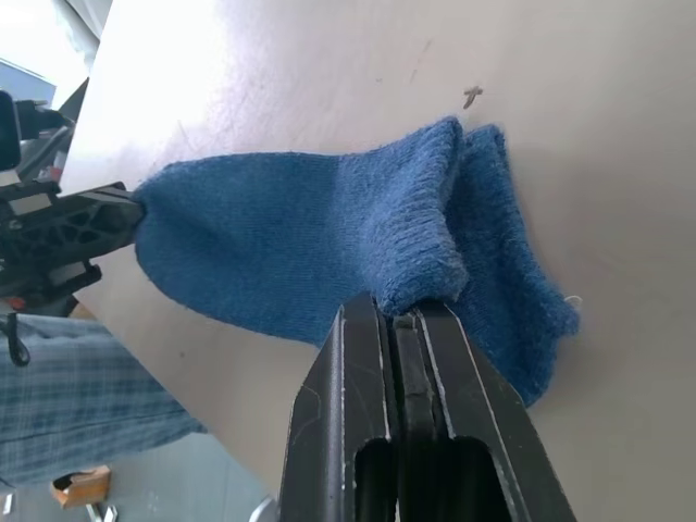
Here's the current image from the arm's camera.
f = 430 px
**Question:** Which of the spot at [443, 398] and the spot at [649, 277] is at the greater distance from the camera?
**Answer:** the spot at [649, 277]

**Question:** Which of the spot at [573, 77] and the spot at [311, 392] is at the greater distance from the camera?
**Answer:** the spot at [573, 77]

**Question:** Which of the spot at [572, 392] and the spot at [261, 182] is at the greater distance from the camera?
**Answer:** the spot at [261, 182]

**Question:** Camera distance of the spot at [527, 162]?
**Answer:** 146 millimeters

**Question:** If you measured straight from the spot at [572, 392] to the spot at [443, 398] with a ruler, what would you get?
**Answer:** 82 millimeters

